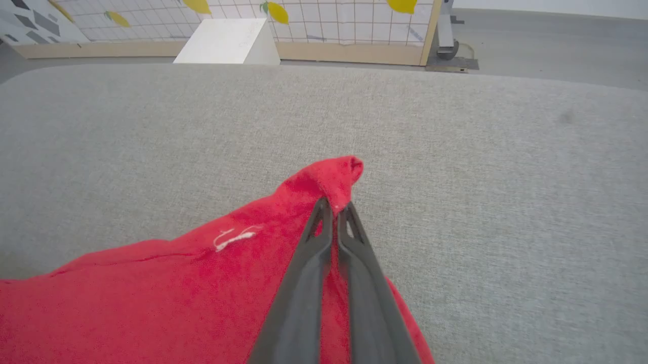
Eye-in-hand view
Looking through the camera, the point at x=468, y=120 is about 8.7 inches away.
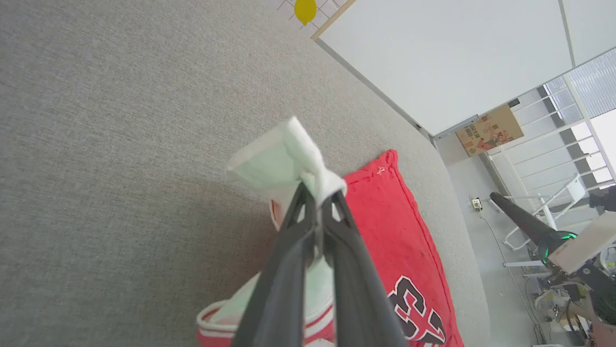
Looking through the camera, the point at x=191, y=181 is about 7.5 inches away.
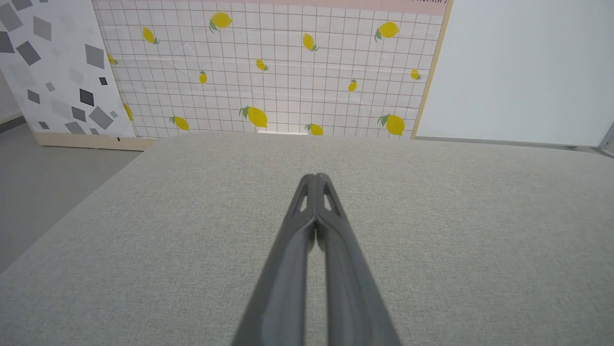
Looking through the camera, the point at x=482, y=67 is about 38.1 inches away.
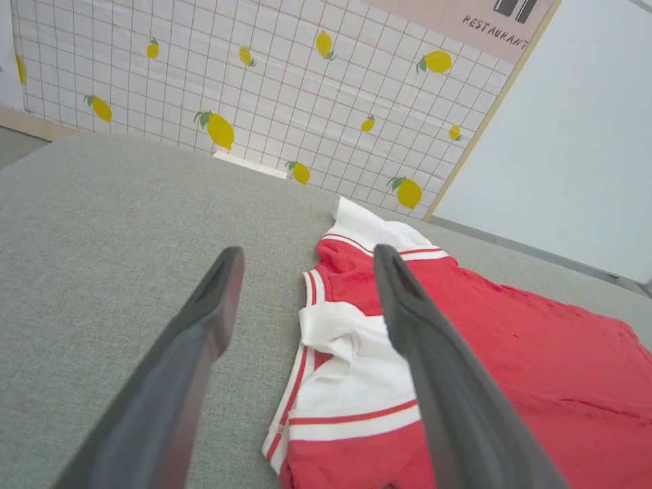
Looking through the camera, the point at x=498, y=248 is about 21.5 inches away.
